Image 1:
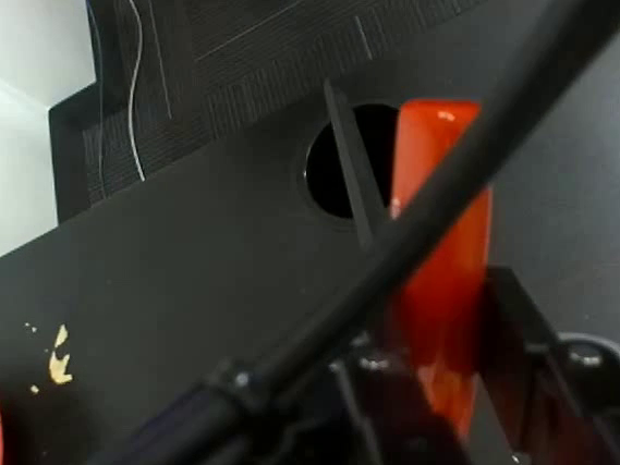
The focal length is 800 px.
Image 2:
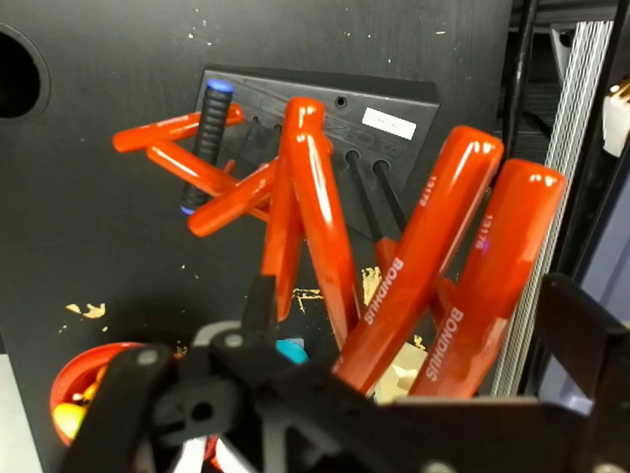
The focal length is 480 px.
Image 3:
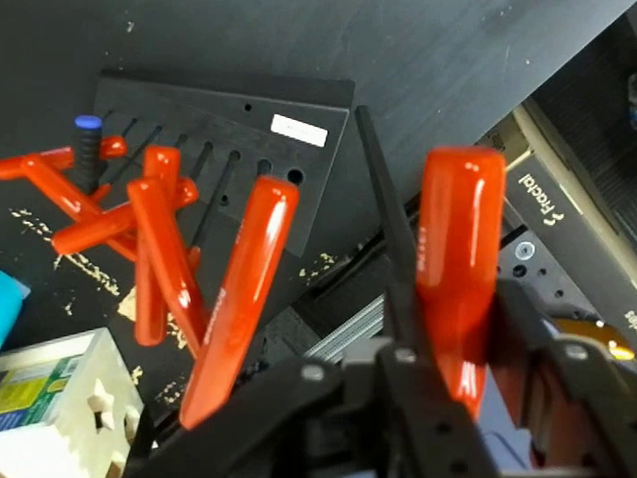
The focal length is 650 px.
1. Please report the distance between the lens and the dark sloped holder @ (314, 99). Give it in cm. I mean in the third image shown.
roughly 52.6 centimeters
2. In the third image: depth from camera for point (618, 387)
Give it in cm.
roughly 11.2 centimeters
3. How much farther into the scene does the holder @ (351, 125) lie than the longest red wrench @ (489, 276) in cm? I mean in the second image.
roughly 25.2 centimeters
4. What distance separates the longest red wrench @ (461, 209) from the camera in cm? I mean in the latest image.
roughly 16.0 centimeters
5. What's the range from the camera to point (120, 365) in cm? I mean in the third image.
roughly 61.2 centimeters
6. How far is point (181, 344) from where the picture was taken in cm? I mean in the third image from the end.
roughly 47.8 centimeters
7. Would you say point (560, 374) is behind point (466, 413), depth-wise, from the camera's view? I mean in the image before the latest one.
yes
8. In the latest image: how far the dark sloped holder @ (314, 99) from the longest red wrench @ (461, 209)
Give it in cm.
roughly 38.3 centimeters
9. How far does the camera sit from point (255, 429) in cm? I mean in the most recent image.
roughly 10.3 centimeters
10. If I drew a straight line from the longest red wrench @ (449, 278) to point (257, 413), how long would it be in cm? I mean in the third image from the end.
roughly 6.1 centimeters
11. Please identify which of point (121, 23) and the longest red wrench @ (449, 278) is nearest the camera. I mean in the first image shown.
the longest red wrench @ (449, 278)
